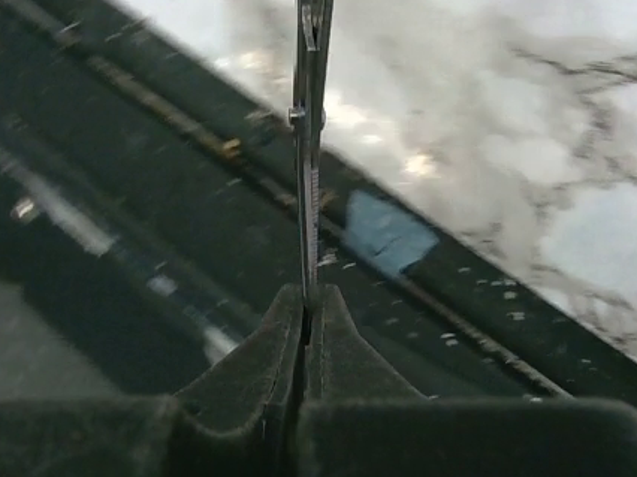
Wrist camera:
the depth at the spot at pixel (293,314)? 4.7 in from the camera.
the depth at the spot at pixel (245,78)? 8.6 in from the camera.
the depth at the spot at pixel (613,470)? 1.2 in from the camera.
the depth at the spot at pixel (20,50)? 10.5 in from the camera.
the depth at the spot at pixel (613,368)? 7.4 in from the camera.
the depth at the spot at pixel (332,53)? 7.9 in from the camera.
